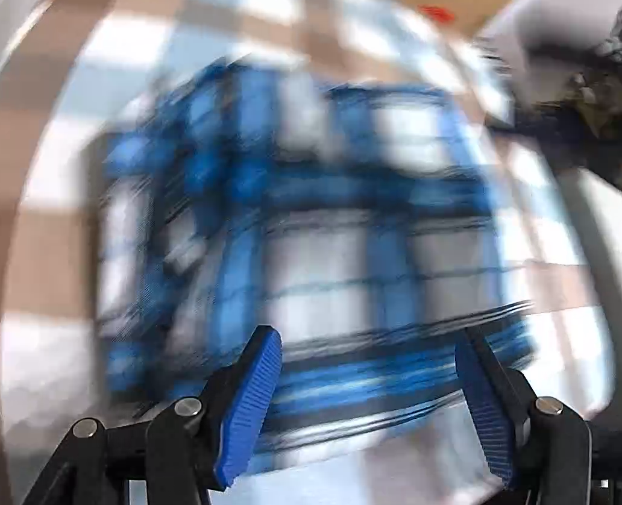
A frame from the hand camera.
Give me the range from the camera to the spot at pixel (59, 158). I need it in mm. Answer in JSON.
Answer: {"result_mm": 194}
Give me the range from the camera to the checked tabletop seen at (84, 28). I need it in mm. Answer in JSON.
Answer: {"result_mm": 235}
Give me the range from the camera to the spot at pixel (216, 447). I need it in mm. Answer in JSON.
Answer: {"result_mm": 72}
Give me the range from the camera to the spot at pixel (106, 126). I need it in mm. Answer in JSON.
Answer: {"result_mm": 218}
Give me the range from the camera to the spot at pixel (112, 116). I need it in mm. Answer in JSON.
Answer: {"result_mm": 223}
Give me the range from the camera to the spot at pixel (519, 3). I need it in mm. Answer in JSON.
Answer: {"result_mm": 1558}
